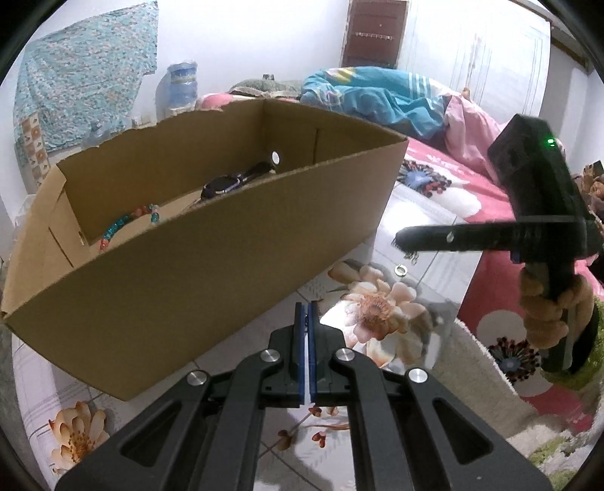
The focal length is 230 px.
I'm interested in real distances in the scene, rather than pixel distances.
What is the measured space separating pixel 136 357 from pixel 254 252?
0.087 m

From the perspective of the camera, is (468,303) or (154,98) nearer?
(468,303)

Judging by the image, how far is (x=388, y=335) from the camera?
0.549 ft

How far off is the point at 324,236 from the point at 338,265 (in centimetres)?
5.9

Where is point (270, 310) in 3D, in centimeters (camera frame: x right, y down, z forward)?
(-2.5, 4.3, 17.4)

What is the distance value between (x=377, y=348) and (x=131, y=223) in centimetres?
29.1

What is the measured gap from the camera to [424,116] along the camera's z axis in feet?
1.669

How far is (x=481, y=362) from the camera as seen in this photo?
16.0cm

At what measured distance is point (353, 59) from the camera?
2.078 m

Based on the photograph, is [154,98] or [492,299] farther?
[154,98]

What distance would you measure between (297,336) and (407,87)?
0.830 meters

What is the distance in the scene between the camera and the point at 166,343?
105 millimetres

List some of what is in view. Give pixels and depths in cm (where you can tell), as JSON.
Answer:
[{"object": "ring", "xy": [399, 269]}, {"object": "watch", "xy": [223, 185], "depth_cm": 26.4}, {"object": "plain brown cardboard box", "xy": [211, 242], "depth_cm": 8.9}]

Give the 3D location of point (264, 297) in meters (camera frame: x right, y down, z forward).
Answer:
(-0.026, 0.029, 0.155)

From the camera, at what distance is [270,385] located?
0.224ft

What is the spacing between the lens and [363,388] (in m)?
0.060

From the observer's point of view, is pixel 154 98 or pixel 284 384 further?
pixel 154 98

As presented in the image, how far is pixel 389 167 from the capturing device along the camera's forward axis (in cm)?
17.5
